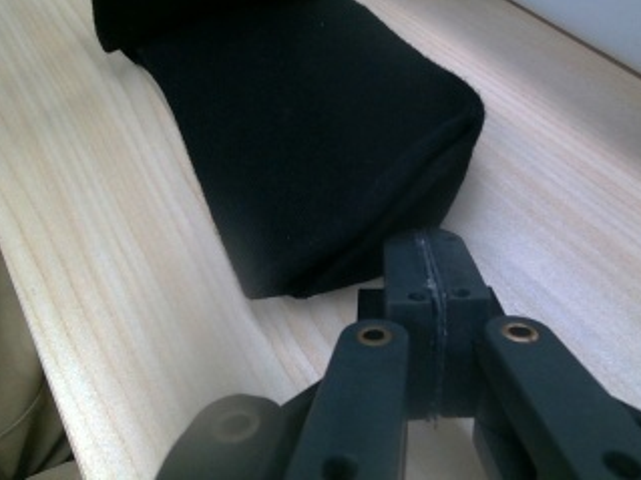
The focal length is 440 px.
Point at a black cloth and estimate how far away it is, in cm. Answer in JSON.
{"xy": [330, 123], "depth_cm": 11.8}
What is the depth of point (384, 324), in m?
0.065
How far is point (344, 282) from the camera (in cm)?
9.9
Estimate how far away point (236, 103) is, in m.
0.135
